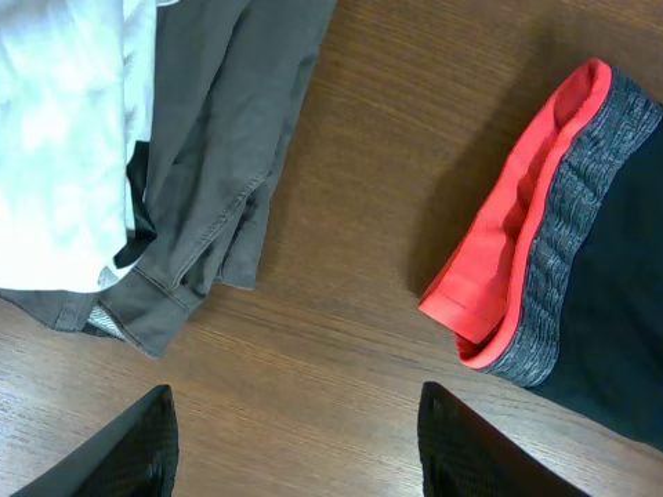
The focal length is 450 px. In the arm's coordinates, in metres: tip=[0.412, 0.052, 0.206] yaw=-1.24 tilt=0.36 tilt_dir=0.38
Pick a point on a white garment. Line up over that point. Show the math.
White garment: at (6, 82)
Where the gripper would land: (305, 268)
Gap right in the picture ≈ -0.140 m
Gap up in the picture ≈ 0.099 m
Picture right, in the arm's axes = (cos(yaw), sin(yaw)) = (cos(-1.24), sin(-1.24)) = (0.325, -0.946)
Picture up, in the arm's axes = (-sin(yaw), cos(yaw)) = (0.946, 0.325)
Move = gap right × picture right + gap up × picture up = -0.140 × (0.325, -0.946) + 0.099 × (0.946, 0.325) = (0.048, 0.165) m
Target = tip + move = (0.412, 0.052) + (0.048, 0.165) = (0.460, 0.217) m
Distance to move = √(0.048² + 0.165²) = 0.172 m
Lined up to begin with (within 0.02 m)? 0.172 ≥ 0.02, so no
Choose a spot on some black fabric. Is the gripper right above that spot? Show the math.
Black fabric: at (645, 374)
Where the gripper would land: (305, 268)
Gap right in the picture ≈ 0.218 m
Gap up in the picture ≈ -0.063 m
Picture right, in the arm's axes = (cos(yaw), sin(yaw)) = (cos(-1.24), sin(-1.24)) = (0.325, -0.946)
Picture up, in the arm's axes = (-sin(yaw), cos(yaw)) = (0.946, 0.325)
Move = gap right × picture right + gap up × picture up = 0.218 × (0.325, -0.946) + (-0.063) × (0.946, 0.325) = (0.011, -0.227) m
Target = tip + move = (0.412, 0.052) + (0.011, -0.227) = (0.423, -0.175) m
Distance to move = √(0.011² + (-0.227)²) = 0.227 m
Lined up (within 0.02 m)? 0.227 ≥ 0.02, so no
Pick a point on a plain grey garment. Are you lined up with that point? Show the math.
Plain grey garment: at (236, 46)
Where the gripper would land: (305, 268)
Gap right in the picture ≈ -0.040 m
Gap up in the picture ≈ 0.131 m
Picture right, in the arm's axes = (cos(yaw), sin(yaw)) = (cos(-1.24), sin(-1.24)) = (0.325, -0.946)
Picture up, in the arm's axes = (-sin(yaw), cos(yaw)) = (0.946, 0.325)
Move = gap right × picture right + gap up × picture up = -0.040 × (0.325, -0.946) + 0.131 × (0.946, 0.325) = (0.111, 0.080) m
Target = tip + move = (0.412, 0.052) + (0.111, 0.080) = (0.523, 0.132) m
Distance to move = √(0.111² + 0.080²) = 0.137 m
Lined up (within 0.02 m)? 0.137 ≥ 0.02, so no
